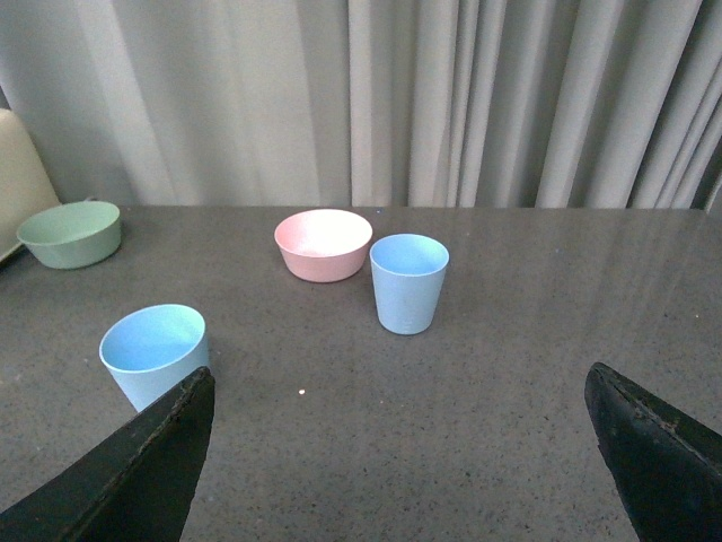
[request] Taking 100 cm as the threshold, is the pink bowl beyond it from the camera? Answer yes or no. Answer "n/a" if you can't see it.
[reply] No.
